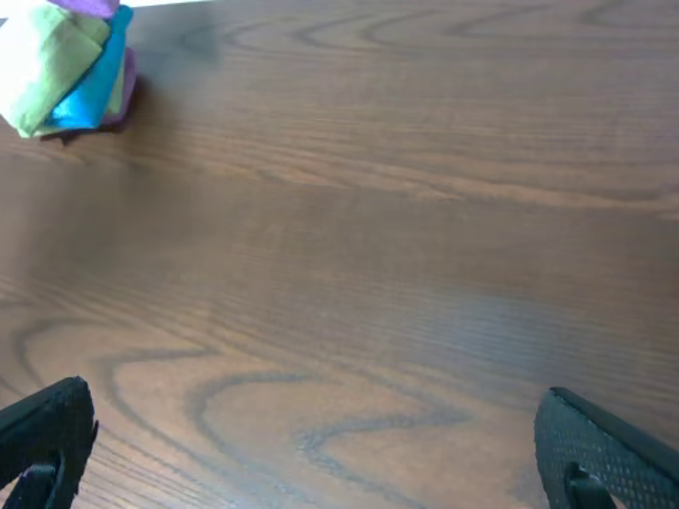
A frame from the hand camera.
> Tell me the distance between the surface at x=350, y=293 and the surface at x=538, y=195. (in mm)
around 176 mm
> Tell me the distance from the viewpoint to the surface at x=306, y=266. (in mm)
around 396 mm
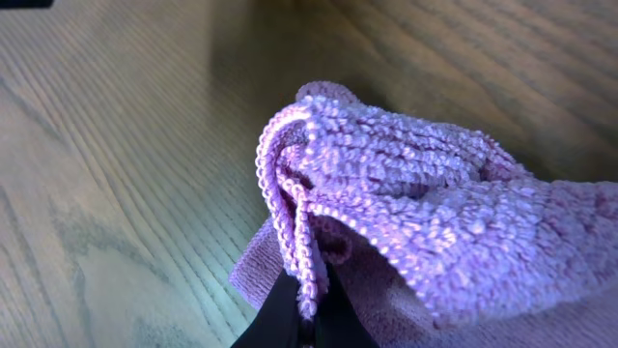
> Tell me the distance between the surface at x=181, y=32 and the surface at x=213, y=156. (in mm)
around 103 mm
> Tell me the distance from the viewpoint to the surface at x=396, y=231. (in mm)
around 90 mm
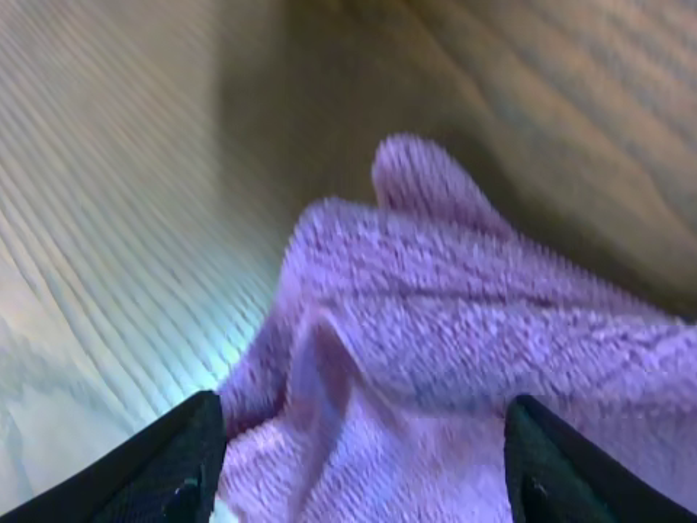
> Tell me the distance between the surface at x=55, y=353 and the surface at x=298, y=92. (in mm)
around 153 mm
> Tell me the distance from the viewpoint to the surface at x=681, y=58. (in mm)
around 152 mm
